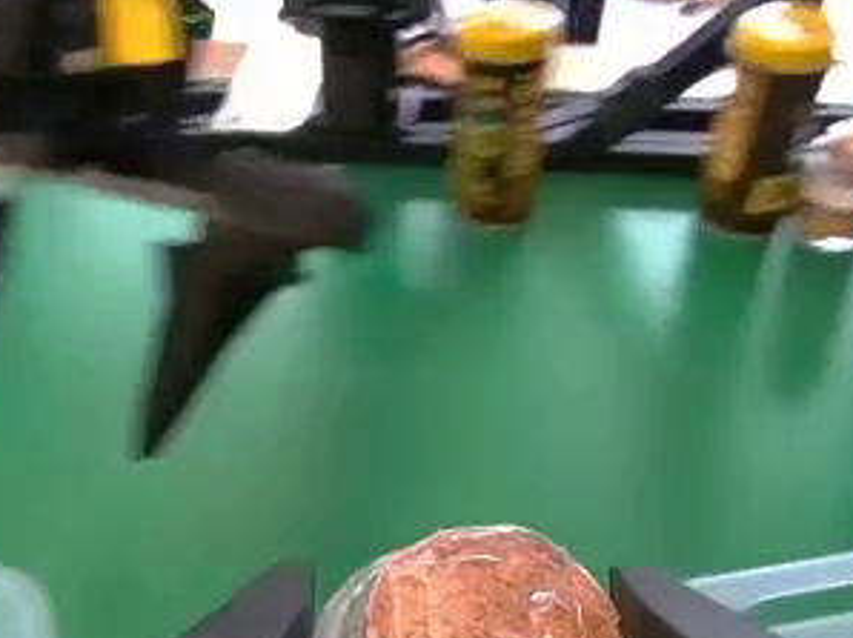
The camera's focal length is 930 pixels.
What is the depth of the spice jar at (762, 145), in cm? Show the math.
Real size ≈ 11.3 cm
Edge pixels: (746, 234), (789, 3)
Apparent size = √((789 - 746)² + (234 - 3)²) = 235 px
Depth = focal length · real size / apparent size = 930 · 11.3 / 235 = 44.7 cm
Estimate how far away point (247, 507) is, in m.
0.384
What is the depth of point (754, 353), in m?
0.441
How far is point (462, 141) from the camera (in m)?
0.486
